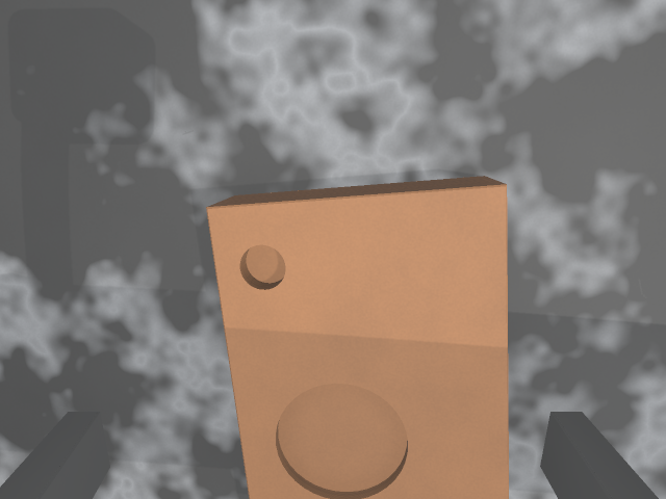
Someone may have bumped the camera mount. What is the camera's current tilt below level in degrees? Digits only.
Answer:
76
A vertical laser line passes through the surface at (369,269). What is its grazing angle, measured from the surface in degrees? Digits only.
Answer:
90
